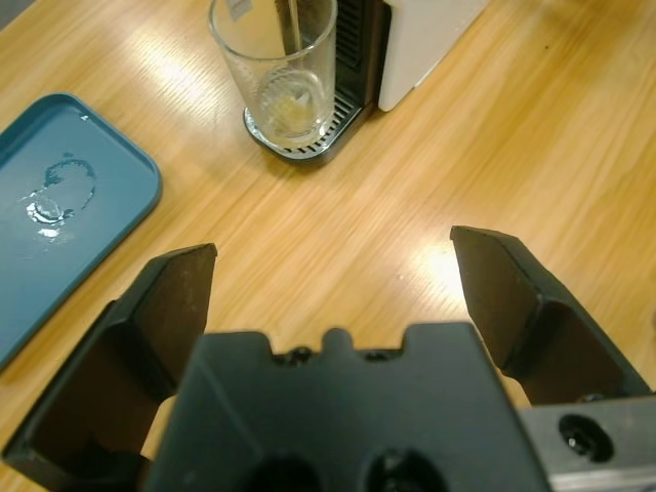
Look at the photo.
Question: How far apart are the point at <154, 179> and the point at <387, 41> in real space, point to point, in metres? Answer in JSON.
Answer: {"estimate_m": 0.214}

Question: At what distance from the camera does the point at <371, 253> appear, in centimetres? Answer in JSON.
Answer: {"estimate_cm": 24.7}

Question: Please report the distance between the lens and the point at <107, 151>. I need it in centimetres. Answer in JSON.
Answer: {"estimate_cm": 27.1}

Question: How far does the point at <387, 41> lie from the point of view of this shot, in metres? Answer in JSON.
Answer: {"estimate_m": 0.202}

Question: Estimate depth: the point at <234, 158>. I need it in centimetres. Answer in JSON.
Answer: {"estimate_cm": 27.0}

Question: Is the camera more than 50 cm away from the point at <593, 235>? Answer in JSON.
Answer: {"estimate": false}

